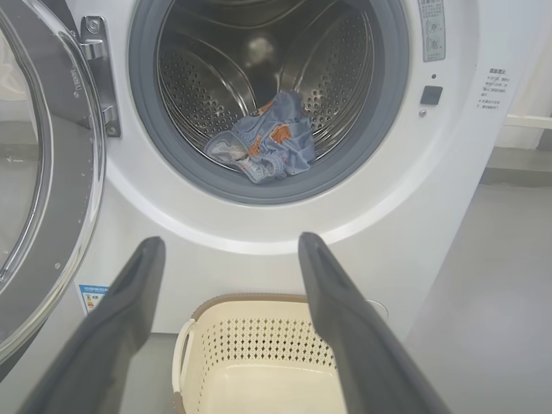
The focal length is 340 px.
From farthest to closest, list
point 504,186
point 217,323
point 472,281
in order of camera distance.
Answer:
point 504,186 > point 472,281 > point 217,323

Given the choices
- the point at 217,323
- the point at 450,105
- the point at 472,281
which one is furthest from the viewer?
the point at 472,281

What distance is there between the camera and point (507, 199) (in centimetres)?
132.8

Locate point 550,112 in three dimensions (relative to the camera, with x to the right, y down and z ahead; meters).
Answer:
(1.145, -0.394, 1.478)

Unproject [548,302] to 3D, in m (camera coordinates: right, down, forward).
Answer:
(0.653, 0.230, 0.847)

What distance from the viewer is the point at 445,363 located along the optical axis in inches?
25.99

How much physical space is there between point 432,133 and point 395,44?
128 mm

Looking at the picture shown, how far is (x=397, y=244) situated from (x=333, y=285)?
0.48 m

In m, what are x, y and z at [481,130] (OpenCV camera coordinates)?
(0.258, -0.096, 0.445)

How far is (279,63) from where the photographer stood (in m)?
0.73

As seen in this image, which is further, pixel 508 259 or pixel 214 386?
pixel 508 259

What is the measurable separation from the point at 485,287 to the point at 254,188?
70.0cm

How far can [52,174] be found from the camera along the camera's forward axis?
11.94 inches

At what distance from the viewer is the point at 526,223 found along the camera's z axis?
1180 mm

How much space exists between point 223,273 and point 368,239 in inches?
9.16

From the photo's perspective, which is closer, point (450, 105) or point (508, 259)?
point (450, 105)

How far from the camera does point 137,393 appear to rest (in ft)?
1.74

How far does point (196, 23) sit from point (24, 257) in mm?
595

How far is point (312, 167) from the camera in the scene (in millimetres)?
512

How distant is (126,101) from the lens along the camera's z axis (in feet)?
1.35

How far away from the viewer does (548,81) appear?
4.631ft

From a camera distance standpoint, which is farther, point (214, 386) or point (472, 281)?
point (472, 281)

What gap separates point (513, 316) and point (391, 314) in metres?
0.38
